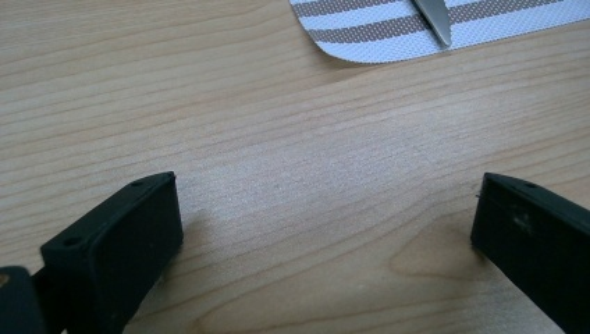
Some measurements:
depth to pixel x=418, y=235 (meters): 0.100
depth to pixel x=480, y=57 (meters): 0.134
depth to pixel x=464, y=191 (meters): 0.107
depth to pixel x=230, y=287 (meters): 0.092
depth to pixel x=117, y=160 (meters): 0.109
